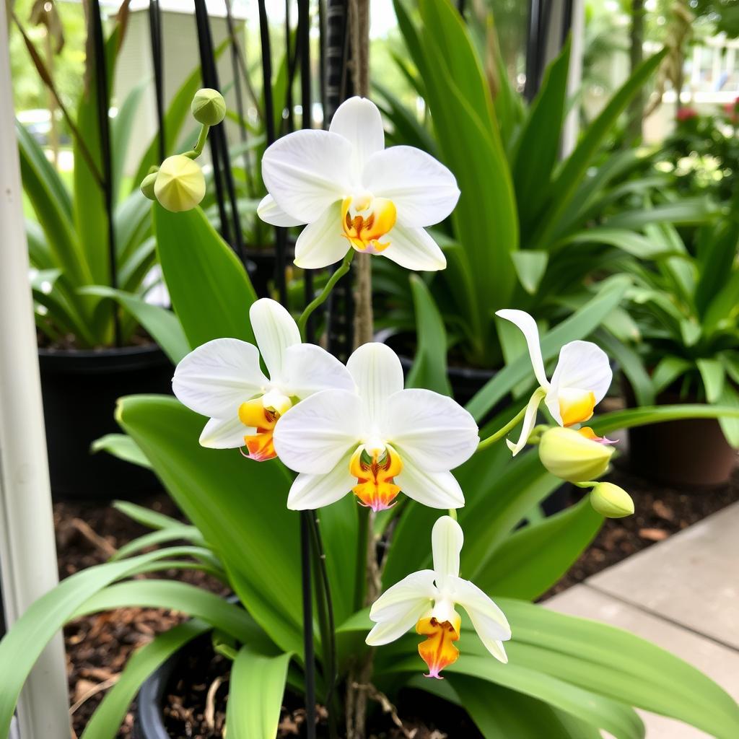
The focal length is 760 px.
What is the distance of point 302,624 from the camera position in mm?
773

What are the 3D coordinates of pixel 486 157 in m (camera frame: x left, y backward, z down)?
(-0.20, -1.30, -0.36)

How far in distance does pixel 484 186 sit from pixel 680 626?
811 millimetres

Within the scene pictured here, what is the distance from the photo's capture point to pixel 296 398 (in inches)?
18.5

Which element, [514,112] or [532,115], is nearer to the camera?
[532,115]

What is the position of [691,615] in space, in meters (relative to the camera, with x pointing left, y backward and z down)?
(-0.54, -1.26, 0.41)

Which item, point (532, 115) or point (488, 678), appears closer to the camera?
point (488, 678)

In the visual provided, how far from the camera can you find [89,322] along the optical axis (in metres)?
1.60

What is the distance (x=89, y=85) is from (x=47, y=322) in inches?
20.9

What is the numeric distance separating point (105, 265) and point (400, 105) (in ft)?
2.38

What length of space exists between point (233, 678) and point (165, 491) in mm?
995

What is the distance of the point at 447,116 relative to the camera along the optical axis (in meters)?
1.30

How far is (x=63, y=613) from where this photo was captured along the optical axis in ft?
2.19

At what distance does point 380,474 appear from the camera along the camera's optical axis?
436 millimetres

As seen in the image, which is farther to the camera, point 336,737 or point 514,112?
point 514,112

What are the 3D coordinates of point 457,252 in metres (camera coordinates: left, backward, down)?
(-0.16, -1.40, -0.22)

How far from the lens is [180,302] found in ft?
2.22

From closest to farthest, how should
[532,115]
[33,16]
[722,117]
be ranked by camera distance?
[33,16] < [532,115] < [722,117]

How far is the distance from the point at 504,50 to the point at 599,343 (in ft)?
10.8

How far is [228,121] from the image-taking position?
3.02m

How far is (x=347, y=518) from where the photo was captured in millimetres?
821

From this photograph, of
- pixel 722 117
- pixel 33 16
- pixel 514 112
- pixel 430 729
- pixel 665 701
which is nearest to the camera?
pixel 665 701

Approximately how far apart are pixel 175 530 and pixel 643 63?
3.77 feet
